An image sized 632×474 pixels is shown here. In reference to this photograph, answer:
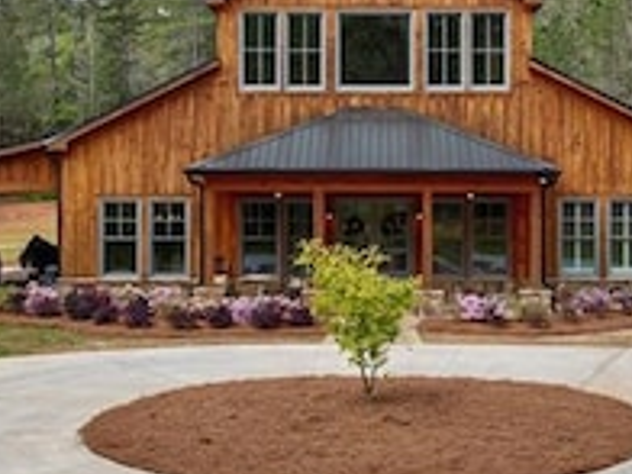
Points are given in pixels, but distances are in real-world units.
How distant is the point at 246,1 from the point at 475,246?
675 centimetres

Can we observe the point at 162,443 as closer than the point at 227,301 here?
Yes

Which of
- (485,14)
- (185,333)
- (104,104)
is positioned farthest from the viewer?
(104,104)

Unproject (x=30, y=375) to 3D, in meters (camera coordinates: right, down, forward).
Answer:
(-3.64, 1.75, 15.06)

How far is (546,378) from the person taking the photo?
1423 cm

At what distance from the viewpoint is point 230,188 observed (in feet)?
70.6

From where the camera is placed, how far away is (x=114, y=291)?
73.2 ft

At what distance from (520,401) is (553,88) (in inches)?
450

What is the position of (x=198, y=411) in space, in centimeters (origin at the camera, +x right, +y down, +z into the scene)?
(-121, 180, 1218)

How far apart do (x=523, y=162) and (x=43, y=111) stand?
182 ft

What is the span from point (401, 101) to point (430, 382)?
10.1 meters

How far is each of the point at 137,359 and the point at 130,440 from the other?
5439 millimetres

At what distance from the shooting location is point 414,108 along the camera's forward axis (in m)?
22.7

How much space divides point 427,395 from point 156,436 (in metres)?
3.24

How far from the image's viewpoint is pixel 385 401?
40.7ft

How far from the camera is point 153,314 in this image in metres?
20.1

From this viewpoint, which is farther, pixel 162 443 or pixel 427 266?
pixel 427 266

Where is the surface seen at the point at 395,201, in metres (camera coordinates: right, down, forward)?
(1.59, -0.72, 22.44)

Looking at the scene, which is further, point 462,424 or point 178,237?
point 178,237

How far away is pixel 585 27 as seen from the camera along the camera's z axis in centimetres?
7563

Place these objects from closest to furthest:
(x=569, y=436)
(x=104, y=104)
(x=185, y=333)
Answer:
(x=569, y=436)
(x=185, y=333)
(x=104, y=104)

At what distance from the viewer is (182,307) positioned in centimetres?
2027

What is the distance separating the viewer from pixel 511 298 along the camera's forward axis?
20985 mm
